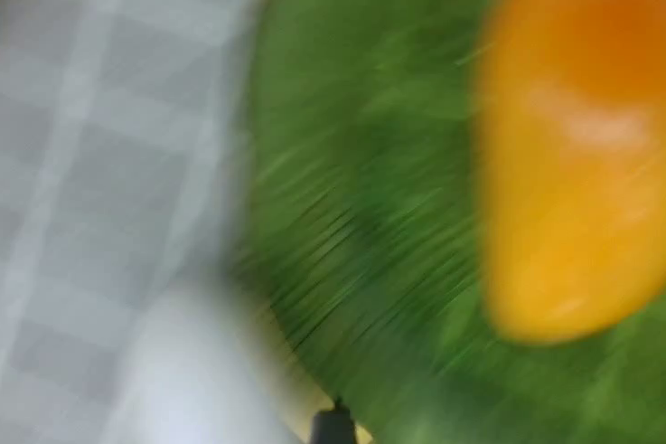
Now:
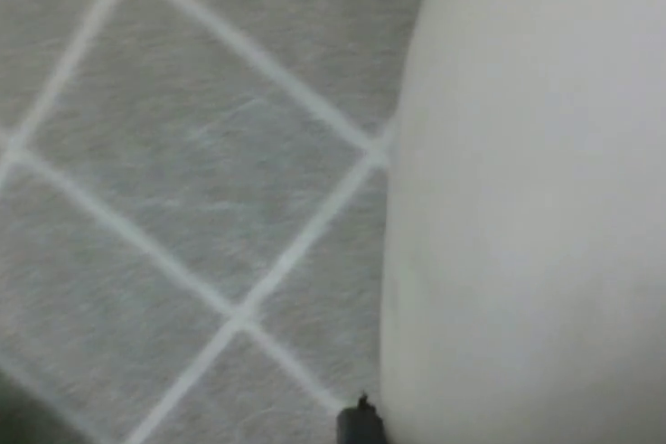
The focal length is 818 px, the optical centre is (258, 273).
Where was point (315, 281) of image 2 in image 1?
out of view
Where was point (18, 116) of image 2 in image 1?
out of view
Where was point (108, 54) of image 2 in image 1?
out of view
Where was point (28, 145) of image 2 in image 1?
out of view
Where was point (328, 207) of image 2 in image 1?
out of view
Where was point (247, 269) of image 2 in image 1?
out of view
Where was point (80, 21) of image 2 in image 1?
out of view
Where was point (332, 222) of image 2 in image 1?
out of view
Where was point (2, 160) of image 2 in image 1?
out of view
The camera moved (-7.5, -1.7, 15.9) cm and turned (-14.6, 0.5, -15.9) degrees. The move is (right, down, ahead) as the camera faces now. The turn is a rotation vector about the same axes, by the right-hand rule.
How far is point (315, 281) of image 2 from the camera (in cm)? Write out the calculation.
In image 1: out of view, so can't triangulate
Estimated depth ≈ 14.3 cm
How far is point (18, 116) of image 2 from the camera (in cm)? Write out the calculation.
In image 1: out of view, so can't triangulate
Estimated depth ≈ 14.6 cm
